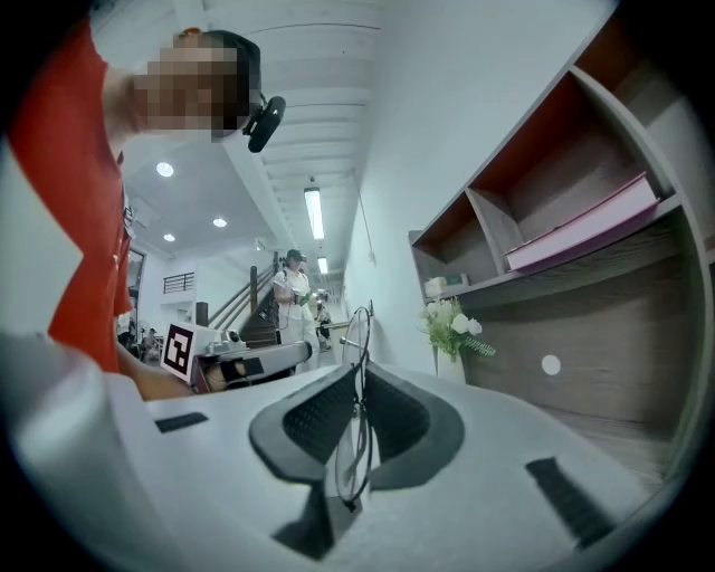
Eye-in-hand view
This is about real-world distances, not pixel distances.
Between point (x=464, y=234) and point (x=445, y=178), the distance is 27.8cm.
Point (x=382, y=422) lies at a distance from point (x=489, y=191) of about 51.9cm.
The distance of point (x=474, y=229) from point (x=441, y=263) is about 17.1cm.
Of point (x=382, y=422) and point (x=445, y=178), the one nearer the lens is point (x=382, y=422).
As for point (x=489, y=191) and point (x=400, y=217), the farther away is point (x=400, y=217).
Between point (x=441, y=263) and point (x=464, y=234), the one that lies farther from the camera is point (x=441, y=263).
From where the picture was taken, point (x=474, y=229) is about 47.5cm away.
